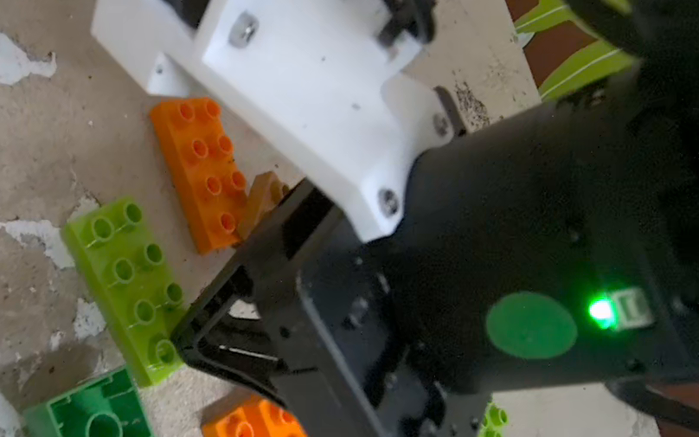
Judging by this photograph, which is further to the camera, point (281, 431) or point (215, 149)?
point (215, 149)

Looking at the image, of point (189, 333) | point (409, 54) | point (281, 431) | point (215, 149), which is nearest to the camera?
point (409, 54)

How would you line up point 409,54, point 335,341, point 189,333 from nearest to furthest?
1. point 335,341
2. point 409,54
3. point 189,333

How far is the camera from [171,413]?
0.21 metres

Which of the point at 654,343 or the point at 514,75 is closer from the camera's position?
the point at 654,343

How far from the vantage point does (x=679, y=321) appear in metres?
0.12

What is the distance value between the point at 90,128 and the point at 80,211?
0.04m

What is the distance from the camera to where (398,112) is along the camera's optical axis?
0.15 metres

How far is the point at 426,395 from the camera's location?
14.0 cm

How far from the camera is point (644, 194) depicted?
0.382 feet

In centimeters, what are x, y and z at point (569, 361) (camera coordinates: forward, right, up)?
(12.7, 4.0, -2.7)

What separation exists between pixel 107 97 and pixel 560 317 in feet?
0.62

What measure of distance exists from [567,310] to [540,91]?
0.64m

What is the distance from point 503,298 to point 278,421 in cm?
12.4

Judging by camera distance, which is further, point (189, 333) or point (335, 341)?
point (189, 333)

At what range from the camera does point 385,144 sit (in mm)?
143

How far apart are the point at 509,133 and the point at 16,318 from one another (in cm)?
14.9

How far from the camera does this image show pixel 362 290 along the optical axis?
0.13 meters

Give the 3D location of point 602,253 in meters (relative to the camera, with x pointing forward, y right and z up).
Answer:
(0.119, 0.041, -0.007)

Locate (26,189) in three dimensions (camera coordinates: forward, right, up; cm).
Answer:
(18.8, -11.4, 1.1)

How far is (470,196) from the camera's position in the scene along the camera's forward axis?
0.433ft

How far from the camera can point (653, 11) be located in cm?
9.6
